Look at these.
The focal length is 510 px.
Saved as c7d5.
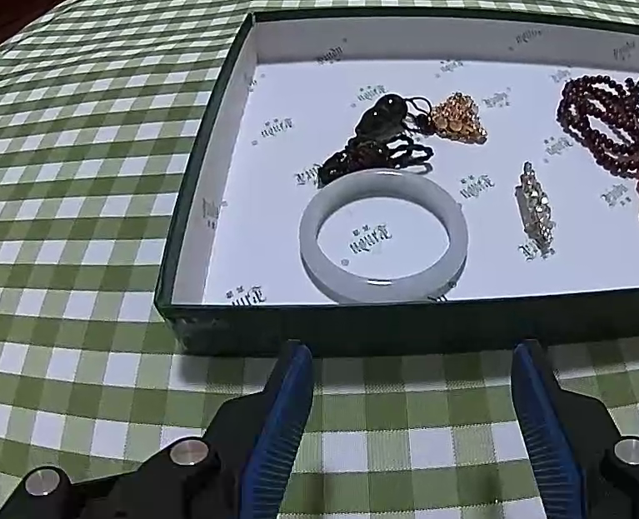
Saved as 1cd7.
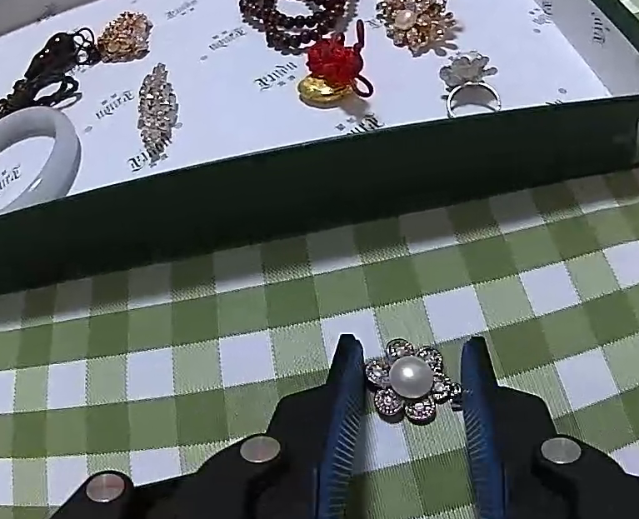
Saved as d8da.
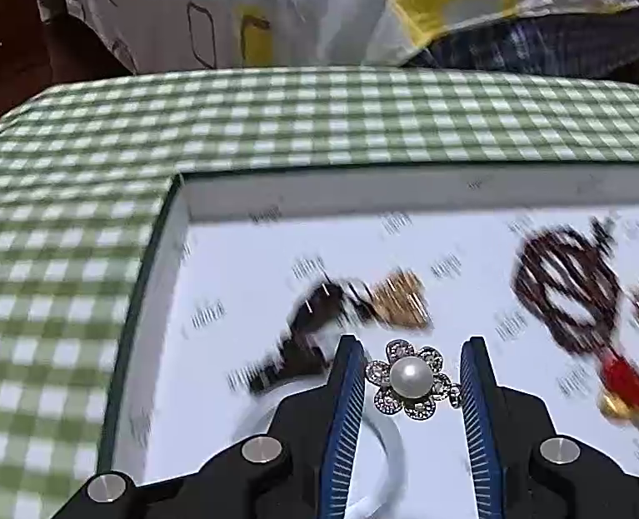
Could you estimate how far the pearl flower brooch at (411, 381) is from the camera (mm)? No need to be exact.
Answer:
121
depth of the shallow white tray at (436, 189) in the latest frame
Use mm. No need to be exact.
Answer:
290
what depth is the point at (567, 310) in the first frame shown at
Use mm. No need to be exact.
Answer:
157
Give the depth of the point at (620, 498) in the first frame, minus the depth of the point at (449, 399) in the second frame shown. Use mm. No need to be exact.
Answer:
-59
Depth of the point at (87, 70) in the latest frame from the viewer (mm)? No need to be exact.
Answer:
1684
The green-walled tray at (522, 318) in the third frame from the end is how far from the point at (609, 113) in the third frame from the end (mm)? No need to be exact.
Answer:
169
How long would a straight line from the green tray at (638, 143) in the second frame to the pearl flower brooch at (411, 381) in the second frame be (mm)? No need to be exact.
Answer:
108
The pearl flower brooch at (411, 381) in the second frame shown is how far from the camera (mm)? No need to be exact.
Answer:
121
